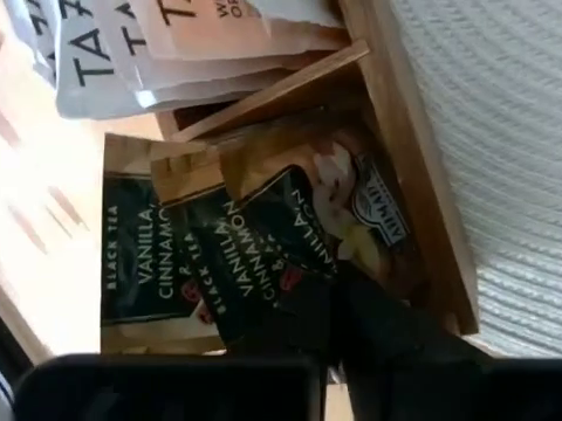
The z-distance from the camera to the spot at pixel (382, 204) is 4 in.
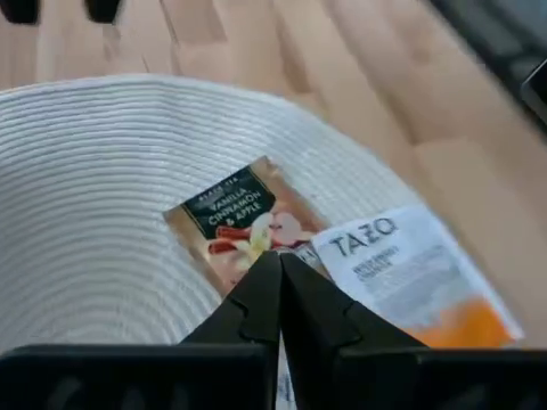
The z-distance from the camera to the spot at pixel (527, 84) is 10 in.
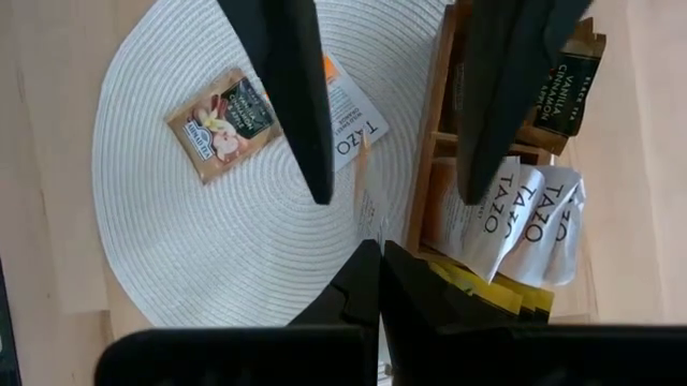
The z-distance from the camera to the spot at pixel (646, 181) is 10 in.
